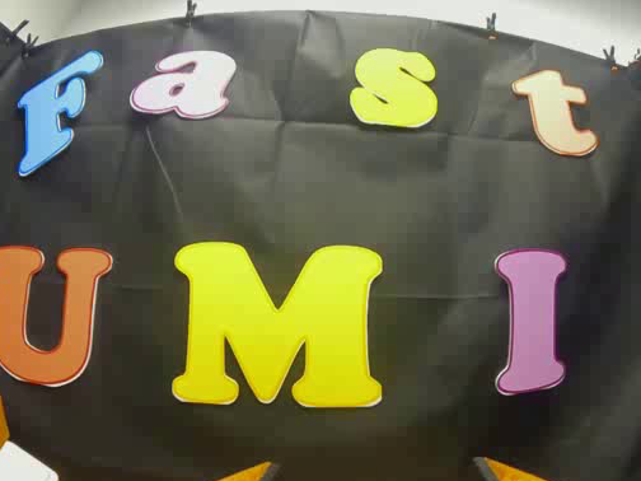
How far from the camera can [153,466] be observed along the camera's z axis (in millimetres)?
609

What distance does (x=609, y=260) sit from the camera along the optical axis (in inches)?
28.79

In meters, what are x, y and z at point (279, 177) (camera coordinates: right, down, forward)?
(-0.080, -0.136, 0.769)

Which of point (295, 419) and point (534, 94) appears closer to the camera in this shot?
point (295, 419)

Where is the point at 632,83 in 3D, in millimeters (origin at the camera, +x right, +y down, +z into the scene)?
(949, -616, 931)

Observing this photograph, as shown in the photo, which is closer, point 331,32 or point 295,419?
point 295,419

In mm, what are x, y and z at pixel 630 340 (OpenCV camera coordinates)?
(666, 231, 675)

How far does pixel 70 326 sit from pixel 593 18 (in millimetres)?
1866

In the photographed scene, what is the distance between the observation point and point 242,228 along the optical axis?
732 mm

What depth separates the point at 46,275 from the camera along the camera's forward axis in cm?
68.8

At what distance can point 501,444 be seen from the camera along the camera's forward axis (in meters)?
0.631

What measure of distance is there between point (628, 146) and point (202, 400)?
1184mm

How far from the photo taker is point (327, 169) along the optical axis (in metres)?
0.777

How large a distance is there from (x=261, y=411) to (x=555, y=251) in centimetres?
66.3

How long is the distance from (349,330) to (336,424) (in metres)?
0.188

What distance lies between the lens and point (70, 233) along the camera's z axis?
71.6 centimetres

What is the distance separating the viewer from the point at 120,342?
0.666 meters

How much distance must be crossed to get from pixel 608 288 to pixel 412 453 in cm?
56.9

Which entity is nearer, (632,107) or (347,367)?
(347,367)

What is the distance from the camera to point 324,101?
83.5cm

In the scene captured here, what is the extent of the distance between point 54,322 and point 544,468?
104.4 cm
